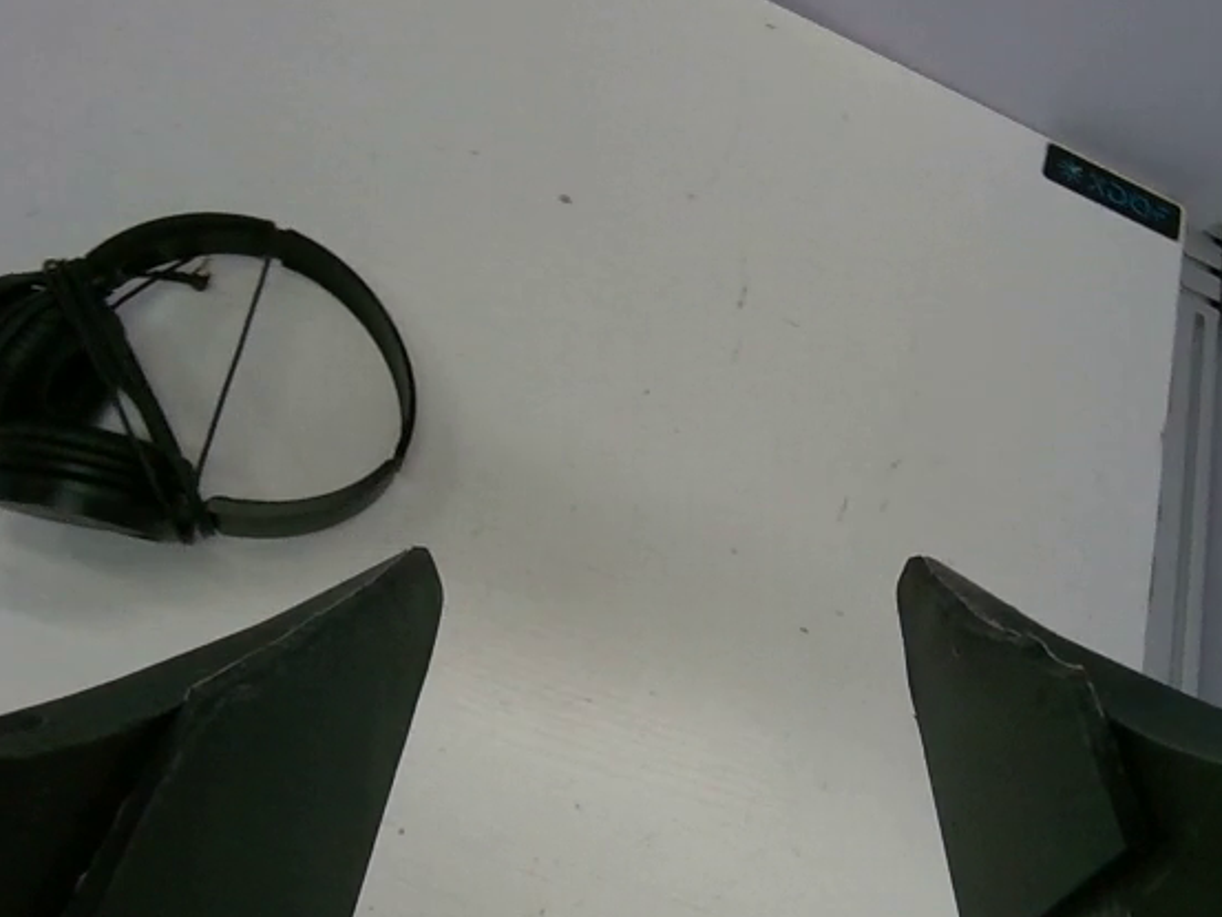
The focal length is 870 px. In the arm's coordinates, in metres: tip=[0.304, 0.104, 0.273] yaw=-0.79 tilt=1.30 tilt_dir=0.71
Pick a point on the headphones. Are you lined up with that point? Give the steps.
Headphones: pixel (67, 363)
Going straight down, the gripper lands at: (549, 740)
Gap right in the image ~ -0.213 m
Gap up in the image ~ 0.140 m
Image right, in the arm's axes = (cos(yaw), sin(yaw)) = (cos(-0.79), sin(-0.79)) = (0.704, -0.710)
Image up, in the arm's axes = (-sin(yaw), cos(yaw)) = (0.710, 0.704)
Move = gap right * image right + gap up * image up = -0.213 * (0.704, -0.710) + 0.140 * (0.710, 0.704) = (-0.051, 0.250) m
Target = tip + move = (0.304, 0.104) + (-0.051, 0.250) = (0.253, 0.354) m
Distance to move = sqrt((-0.051)**2 + 0.250**2) = 0.255 m
Lined up (within 0.02 m)? 0.255 >= 0.02, so no
